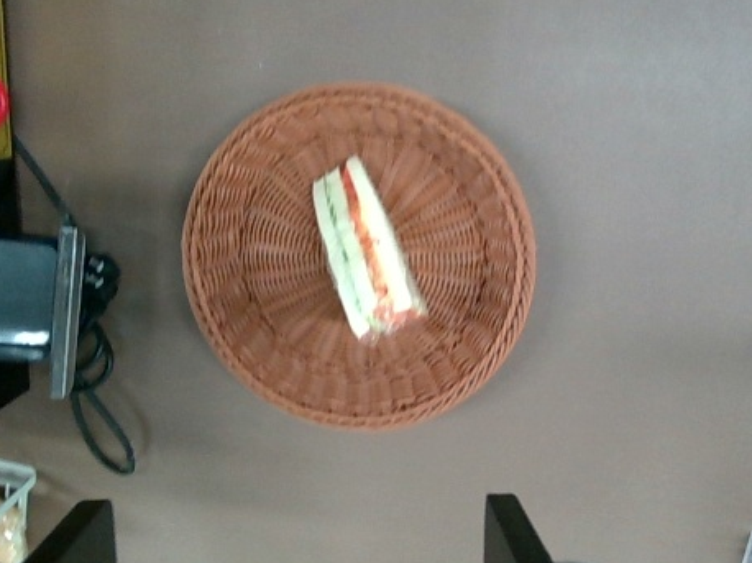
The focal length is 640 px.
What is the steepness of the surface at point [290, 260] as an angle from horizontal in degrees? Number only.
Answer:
6
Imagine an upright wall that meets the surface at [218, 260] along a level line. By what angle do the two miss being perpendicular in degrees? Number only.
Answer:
57
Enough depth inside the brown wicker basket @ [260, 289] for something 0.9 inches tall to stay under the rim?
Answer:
yes
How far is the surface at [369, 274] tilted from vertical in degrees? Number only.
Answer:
51
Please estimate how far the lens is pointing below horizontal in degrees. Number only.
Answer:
74
